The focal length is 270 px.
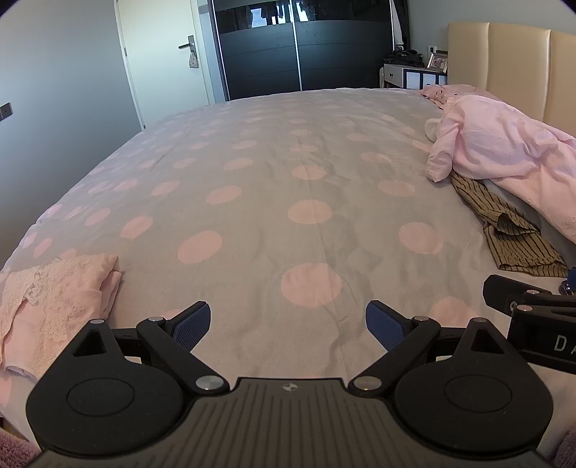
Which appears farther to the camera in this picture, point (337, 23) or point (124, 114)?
point (124, 114)

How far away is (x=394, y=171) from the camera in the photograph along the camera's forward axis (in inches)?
20.67

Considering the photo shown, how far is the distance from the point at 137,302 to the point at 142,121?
8.986ft

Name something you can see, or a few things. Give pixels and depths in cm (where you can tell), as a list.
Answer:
- bed (273, 172): 56.4 cm
- folded pale pink lace garment (54, 298)

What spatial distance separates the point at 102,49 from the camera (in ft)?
4.87

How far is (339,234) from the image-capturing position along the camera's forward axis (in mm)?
384

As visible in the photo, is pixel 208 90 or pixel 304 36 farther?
pixel 208 90

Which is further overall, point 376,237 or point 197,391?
point 376,237

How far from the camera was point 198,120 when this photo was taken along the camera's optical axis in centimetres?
114.8

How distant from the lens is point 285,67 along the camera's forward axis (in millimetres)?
2067

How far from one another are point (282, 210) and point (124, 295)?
11.18 inches

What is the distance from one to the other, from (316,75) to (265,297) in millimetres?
2392

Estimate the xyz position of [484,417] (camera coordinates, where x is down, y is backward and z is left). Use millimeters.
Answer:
(41, -40, -45)

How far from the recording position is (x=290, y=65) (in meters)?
2.05

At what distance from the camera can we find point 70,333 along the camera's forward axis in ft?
0.72

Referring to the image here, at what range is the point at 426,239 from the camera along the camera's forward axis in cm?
35.7

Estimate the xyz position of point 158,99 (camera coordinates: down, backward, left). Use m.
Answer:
(-1.402, -2.173, 1.300)

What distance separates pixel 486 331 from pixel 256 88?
8.536ft
